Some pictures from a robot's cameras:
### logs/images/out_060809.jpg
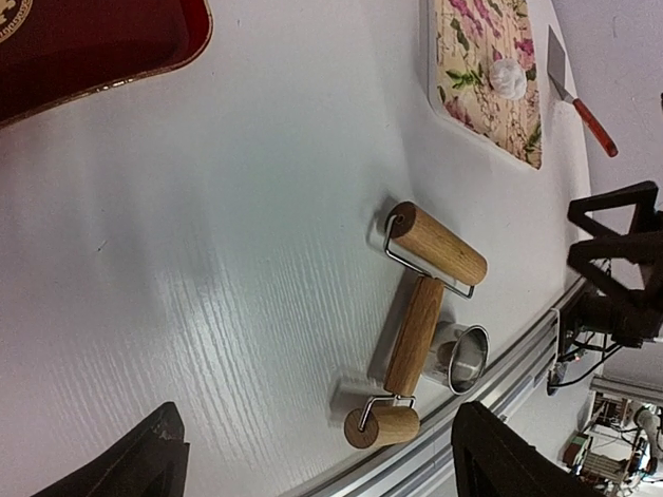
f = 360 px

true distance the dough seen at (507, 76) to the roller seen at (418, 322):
26.0 cm.
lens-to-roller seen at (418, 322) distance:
25.4 cm.
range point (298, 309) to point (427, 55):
24.1 cm.
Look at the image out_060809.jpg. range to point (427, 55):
28.0 cm.
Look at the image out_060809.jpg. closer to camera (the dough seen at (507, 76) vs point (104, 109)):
Point (104, 109).
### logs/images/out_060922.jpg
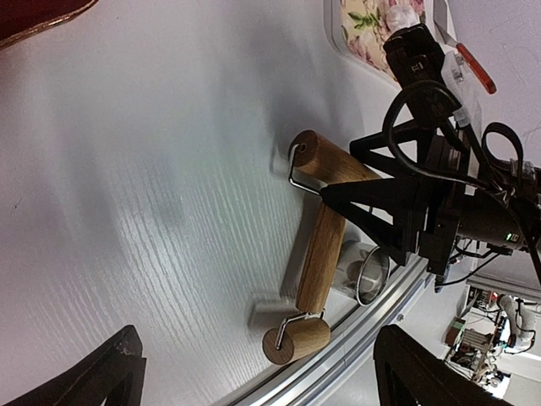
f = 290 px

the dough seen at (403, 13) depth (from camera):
24.9 cm.
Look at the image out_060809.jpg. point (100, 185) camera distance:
15.4 cm.
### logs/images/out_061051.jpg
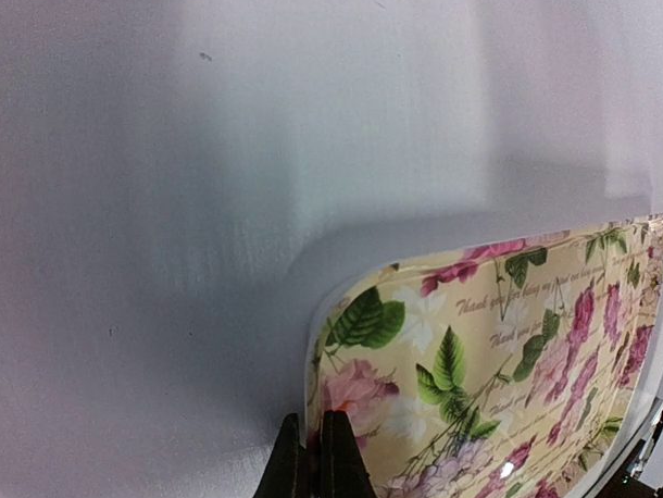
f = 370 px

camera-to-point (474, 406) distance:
12.7 cm.
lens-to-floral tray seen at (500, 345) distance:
12.6 cm.
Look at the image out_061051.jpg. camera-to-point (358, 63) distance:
8.6 cm.
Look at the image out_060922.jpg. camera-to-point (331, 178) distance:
21.2 cm.
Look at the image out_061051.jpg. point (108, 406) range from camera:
7.2 cm.
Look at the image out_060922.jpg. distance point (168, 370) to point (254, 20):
25.7 cm.
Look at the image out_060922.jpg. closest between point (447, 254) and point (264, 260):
Point (447, 254).
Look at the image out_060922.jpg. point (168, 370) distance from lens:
17.2 cm.
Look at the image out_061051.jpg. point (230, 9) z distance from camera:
7.0 cm.
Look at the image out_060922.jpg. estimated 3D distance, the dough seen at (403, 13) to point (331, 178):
22.0 cm.
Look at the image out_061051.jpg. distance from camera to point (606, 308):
17.2 cm.
